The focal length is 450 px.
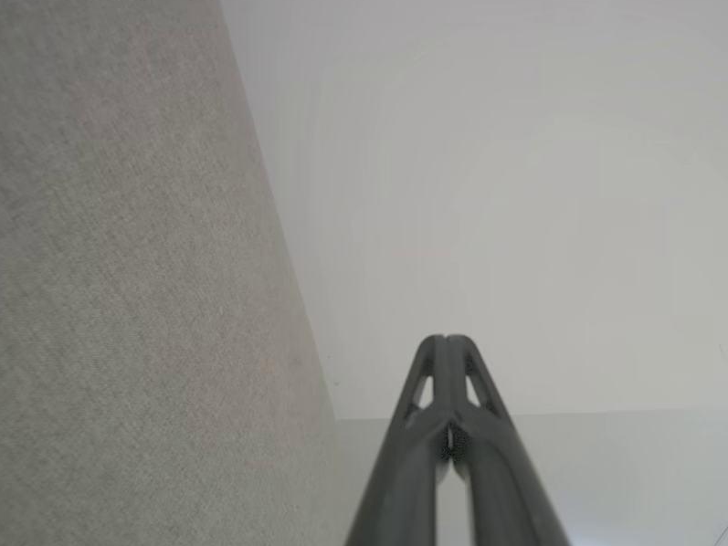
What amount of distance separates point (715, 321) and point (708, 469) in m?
0.454

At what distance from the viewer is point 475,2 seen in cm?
44.3

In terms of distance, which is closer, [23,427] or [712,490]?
[23,427]

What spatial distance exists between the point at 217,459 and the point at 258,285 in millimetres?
128

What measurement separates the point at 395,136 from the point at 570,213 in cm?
24.8

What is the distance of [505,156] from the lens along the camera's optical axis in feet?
1.744

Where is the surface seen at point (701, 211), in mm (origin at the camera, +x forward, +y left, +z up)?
(510, -433, 82)

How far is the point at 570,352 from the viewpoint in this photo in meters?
0.704

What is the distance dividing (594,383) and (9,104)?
81.2cm

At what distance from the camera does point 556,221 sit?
0.568m

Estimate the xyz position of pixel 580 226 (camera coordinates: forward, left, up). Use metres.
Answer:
(0.564, -0.290, 0.064)

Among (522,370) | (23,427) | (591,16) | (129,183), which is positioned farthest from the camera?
(522,370)

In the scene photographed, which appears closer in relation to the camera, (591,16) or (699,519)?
(591,16)

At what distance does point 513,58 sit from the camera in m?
0.465

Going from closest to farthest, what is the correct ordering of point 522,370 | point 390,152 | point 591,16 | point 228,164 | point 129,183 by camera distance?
point 129,183, point 228,164, point 591,16, point 390,152, point 522,370

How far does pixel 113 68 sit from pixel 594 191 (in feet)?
1.666

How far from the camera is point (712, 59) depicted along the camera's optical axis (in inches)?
16.11

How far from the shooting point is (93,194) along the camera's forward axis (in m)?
0.205

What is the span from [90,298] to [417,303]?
53.7 cm

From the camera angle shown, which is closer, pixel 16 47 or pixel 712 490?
pixel 16 47

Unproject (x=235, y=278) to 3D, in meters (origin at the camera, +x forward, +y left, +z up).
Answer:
(0.320, 0.084, -0.003)

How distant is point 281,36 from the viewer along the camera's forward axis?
49.9cm

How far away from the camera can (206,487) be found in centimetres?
27.2
